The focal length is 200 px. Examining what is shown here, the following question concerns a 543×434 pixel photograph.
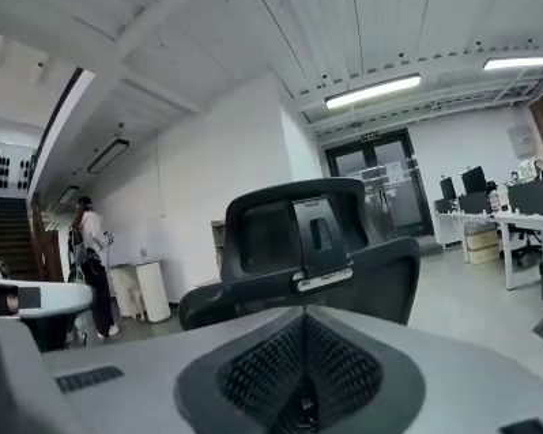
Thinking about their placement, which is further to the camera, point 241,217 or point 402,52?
point 402,52

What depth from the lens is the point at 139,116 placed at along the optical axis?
7.784 ft

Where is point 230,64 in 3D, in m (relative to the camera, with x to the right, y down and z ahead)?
(-0.481, -1.603, 1.872)

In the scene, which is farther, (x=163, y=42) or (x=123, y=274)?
(x=123, y=274)

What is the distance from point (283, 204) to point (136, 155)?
143.68 inches

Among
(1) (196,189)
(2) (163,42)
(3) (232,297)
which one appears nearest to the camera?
(3) (232,297)

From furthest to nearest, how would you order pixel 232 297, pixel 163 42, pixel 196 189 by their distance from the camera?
1. pixel 196 189
2. pixel 163 42
3. pixel 232 297

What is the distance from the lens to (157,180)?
2799 millimetres

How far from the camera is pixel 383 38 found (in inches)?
61.55

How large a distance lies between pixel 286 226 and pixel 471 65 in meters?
3.475

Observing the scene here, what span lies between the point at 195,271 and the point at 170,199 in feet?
3.275

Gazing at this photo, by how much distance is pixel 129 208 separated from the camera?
3.144 m

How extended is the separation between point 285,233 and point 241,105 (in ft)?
7.384

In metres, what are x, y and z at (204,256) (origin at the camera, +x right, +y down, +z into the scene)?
(-0.794, 0.467, 2.408)

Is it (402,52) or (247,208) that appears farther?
(402,52)

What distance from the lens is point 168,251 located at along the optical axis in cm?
270.6

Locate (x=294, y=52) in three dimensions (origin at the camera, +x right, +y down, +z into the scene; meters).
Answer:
(0.193, -1.746, 1.796)

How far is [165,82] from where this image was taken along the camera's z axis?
75.98 inches

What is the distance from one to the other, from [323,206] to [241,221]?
15.3cm

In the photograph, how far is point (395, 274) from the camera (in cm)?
38.1

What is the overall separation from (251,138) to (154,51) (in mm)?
1299

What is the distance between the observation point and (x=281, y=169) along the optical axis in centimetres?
196.0

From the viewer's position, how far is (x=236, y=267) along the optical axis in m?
0.378
